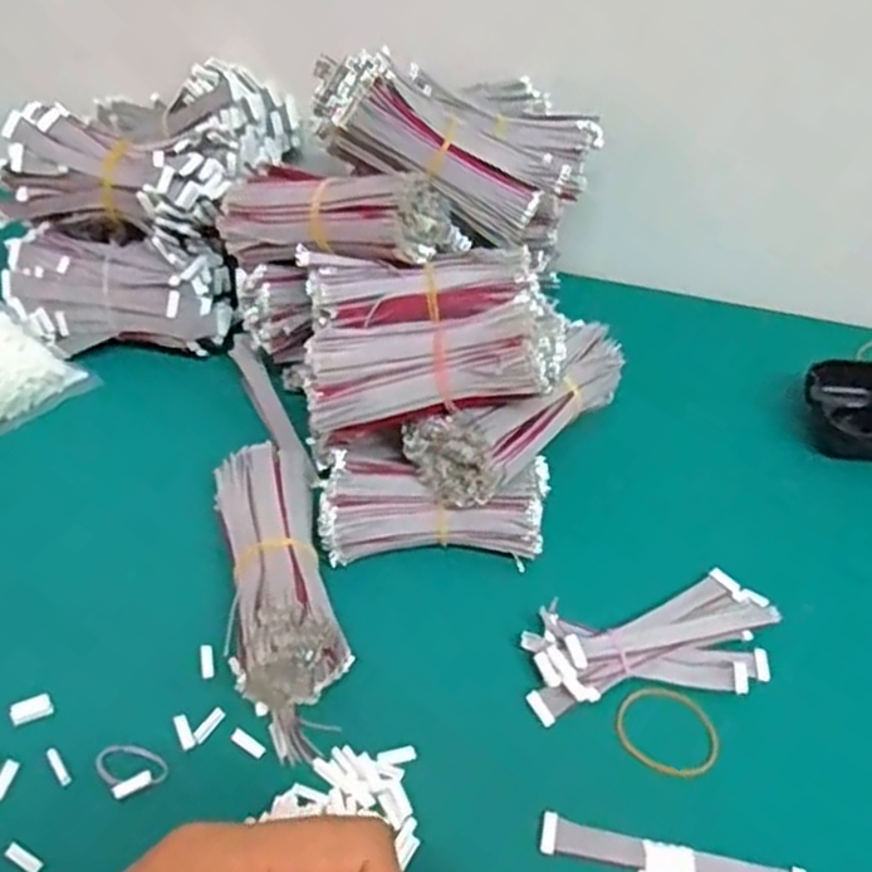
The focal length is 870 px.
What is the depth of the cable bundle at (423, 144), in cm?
36.8
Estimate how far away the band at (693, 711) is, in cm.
33.2
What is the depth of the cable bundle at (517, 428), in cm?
37.8
